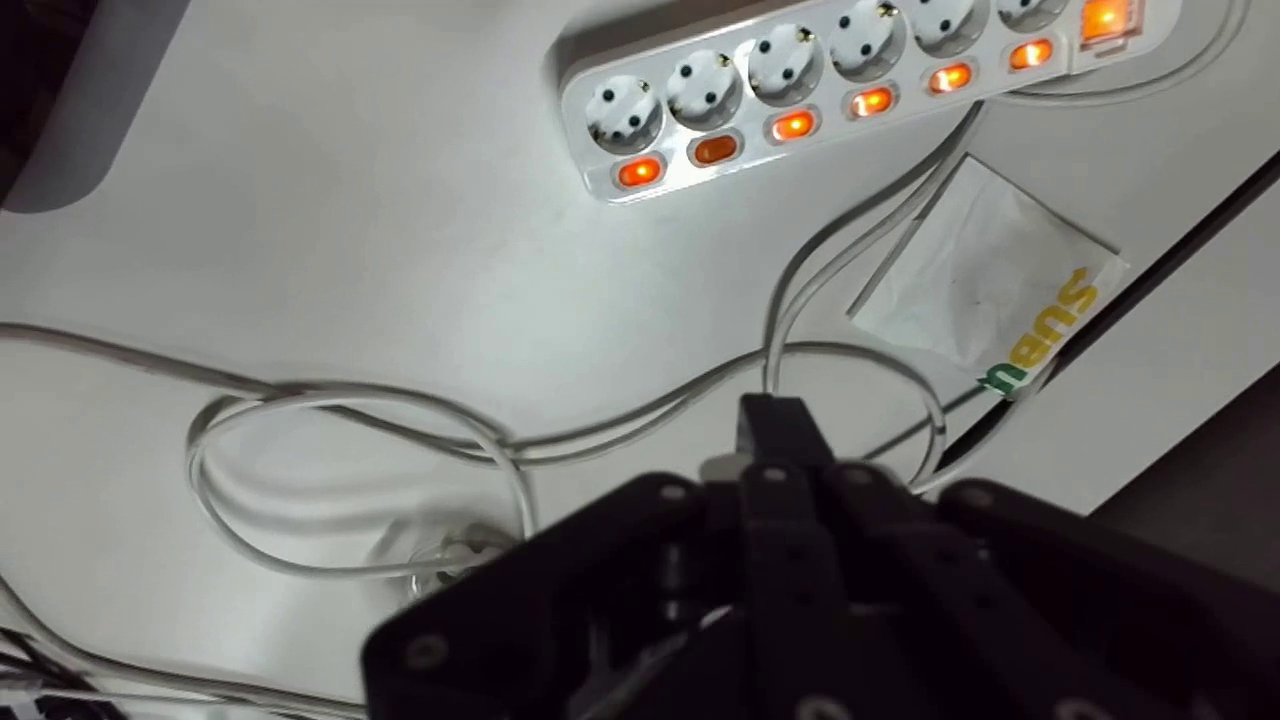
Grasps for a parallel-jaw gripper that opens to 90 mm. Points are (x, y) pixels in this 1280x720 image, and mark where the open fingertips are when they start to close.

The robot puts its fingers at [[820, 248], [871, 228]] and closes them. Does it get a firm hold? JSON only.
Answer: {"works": false, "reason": "too_narrow"}

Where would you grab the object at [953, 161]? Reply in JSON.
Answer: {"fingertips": [[824, 203], [884, 256]]}

